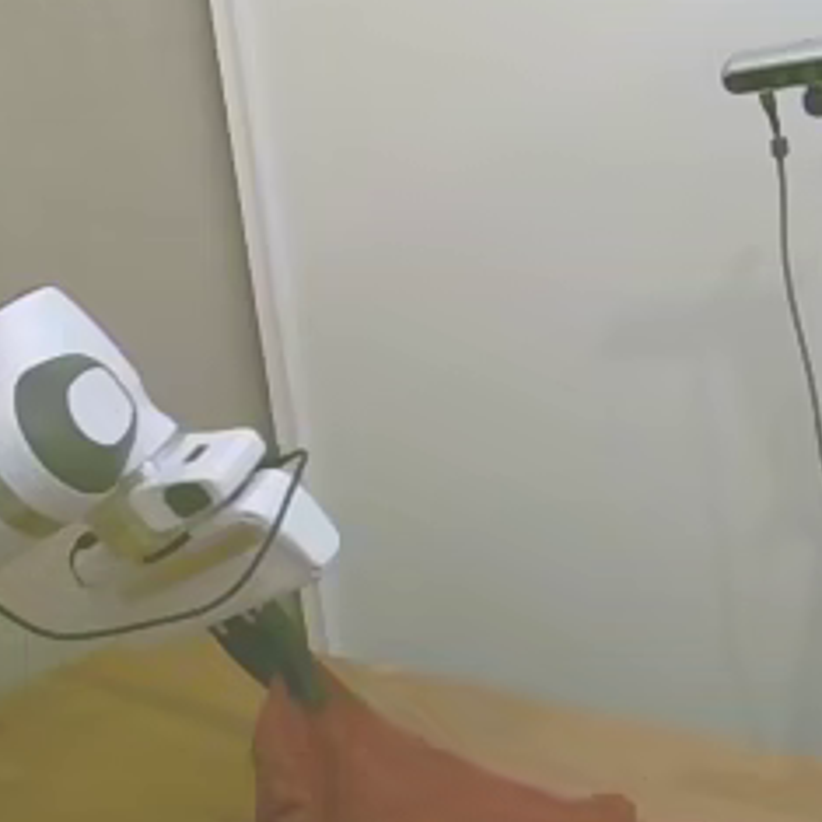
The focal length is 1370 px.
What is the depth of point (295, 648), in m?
0.97
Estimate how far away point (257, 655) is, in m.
0.97
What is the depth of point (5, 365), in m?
0.83
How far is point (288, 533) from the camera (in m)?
0.88
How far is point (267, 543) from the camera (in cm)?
89.7
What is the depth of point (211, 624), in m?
0.97
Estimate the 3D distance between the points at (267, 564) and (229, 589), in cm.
4.2
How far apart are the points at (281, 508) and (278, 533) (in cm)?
1.7
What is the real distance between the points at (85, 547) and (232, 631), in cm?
12.3
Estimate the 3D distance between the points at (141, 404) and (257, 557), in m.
0.13
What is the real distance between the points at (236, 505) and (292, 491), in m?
0.04
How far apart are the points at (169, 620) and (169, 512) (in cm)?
11.4
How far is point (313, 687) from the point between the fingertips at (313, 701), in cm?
1.4
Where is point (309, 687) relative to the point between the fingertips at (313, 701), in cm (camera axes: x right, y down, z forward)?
-0.2, -1.2, -1.1
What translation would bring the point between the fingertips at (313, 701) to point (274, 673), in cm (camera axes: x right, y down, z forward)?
-2.7, -2.3, -1.8
